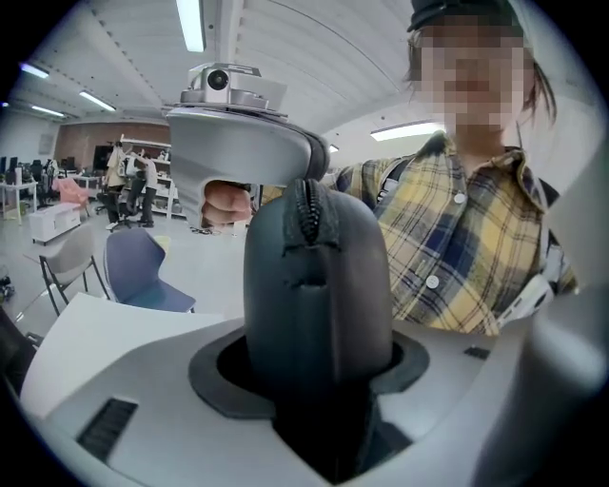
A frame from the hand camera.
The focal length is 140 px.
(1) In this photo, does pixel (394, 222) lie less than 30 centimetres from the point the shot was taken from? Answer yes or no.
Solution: Yes.
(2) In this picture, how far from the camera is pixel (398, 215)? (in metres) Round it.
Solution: 0.23 metres.
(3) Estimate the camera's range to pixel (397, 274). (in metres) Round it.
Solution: 0.20 metres.
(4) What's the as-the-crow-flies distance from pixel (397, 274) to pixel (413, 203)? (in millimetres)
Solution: 131 millimetres.
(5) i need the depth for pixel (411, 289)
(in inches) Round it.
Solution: 7 inches.
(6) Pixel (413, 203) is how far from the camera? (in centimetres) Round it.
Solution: 22 centimetres.
